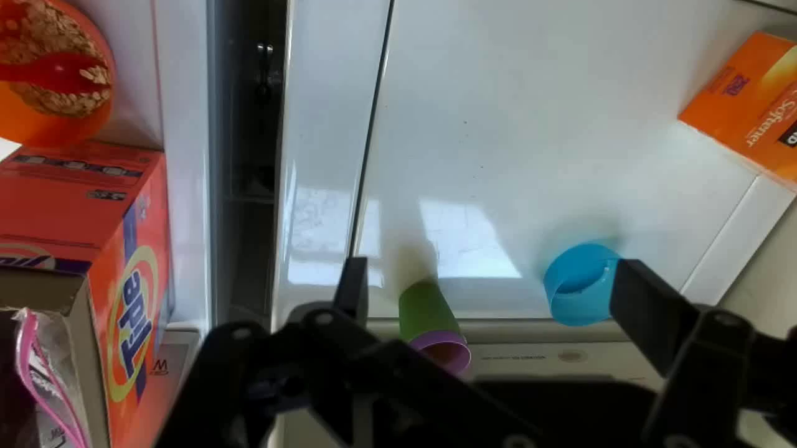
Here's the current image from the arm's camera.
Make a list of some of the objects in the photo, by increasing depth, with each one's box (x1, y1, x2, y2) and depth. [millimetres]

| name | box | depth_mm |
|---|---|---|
| pink-zippered plastic bag | [14, 309, 88, 448] | 282 |
| orange Tide detergent box | [0, 142, 173, 448] | 301 |
| red spoon | [0, 52, 110, 94] | 346 |
| orange bowl | [0, 0, 116, 147] | 359 |
| orange Tide detergent box | [679, 32, 797, 189] | 454 |
| green cup | [399, 280, 471, 375] | 515 |
| blue plastic cup | [544, 243, 620, 326] | 599 |

